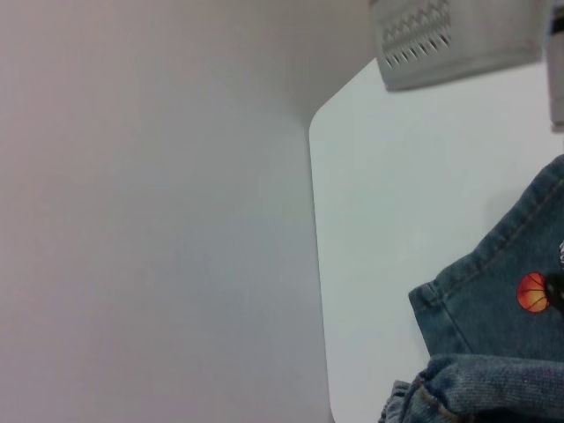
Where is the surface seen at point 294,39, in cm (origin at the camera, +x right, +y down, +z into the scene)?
(1.7, -16.3, 50.1)

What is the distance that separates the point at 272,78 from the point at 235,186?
119mm

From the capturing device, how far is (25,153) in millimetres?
323

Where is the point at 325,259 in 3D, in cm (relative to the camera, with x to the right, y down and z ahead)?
(3.7, 3.4, 40.2)

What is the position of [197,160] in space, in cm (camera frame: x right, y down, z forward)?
(-5.8, -3.9, 39.3)

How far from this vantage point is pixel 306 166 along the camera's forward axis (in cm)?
45.8

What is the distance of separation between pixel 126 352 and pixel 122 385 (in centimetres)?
1.9

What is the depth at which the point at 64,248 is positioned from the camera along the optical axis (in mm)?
318

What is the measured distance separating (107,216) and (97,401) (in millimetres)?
110

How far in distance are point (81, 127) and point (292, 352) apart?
21.0 cm

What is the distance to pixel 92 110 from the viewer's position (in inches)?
14.08

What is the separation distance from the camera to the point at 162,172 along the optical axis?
37.3 centimetres

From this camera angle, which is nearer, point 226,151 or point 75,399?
point 75,399

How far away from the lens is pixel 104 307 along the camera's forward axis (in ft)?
1.05

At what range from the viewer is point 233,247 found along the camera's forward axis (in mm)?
387

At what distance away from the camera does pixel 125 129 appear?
0.37m

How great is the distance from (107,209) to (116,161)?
0.03 m

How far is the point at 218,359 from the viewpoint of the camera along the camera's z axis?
35.3 centimetres
